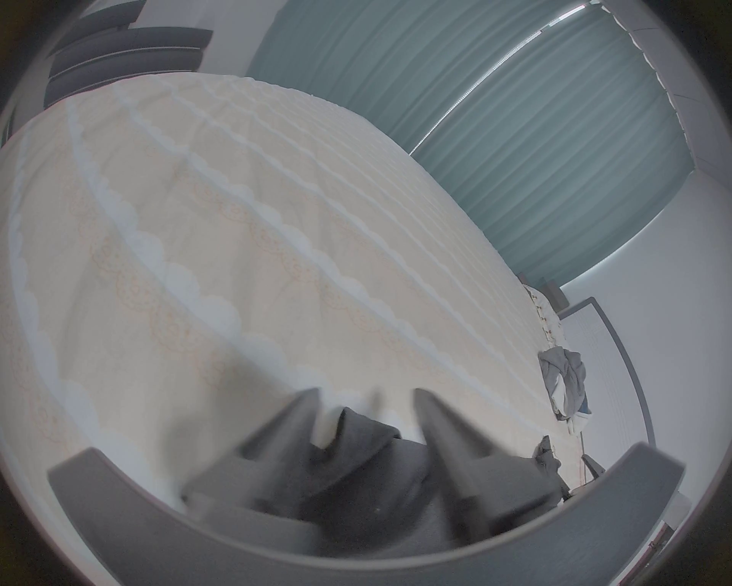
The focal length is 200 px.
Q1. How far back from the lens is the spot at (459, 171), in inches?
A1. I'd say 47.2 inches.

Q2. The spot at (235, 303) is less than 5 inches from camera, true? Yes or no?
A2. yes

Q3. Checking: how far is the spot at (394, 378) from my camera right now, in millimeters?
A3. Maybe 131 millimeters.

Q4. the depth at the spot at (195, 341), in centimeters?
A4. Depth: 7.1 centimeters.

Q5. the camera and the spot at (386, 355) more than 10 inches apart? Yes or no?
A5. no

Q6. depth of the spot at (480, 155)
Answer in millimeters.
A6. That's 1073 millimeters.

